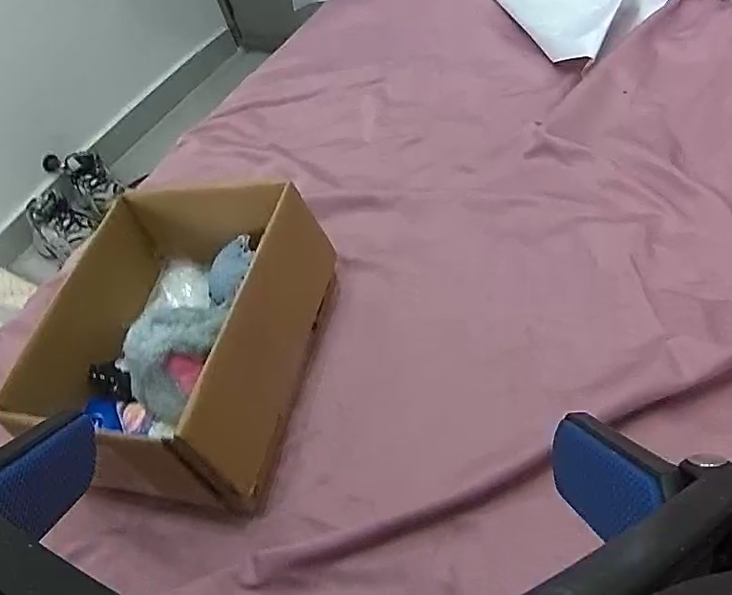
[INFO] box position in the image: (246, 380)
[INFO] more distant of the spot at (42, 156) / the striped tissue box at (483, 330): striped tissue box not visible
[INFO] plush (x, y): (164, 341)
